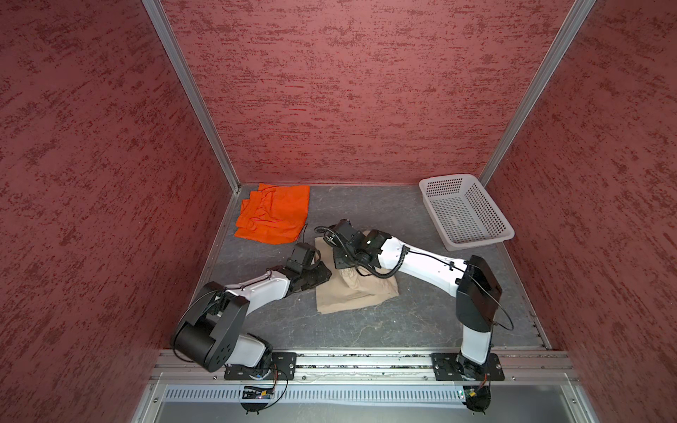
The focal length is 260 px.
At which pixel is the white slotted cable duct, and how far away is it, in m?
(227, 395), 0.713 m
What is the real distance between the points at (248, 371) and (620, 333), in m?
0.95
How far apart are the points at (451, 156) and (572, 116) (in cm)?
42.7
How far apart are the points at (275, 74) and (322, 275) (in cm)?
69.5
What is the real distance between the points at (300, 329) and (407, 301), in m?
0.37
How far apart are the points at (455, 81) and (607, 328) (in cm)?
84.2
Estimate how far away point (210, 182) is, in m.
1.06
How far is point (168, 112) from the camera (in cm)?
80.6
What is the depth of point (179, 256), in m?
0.86
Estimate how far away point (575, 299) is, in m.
0.75
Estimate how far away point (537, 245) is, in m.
0.91
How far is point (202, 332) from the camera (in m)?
0.44
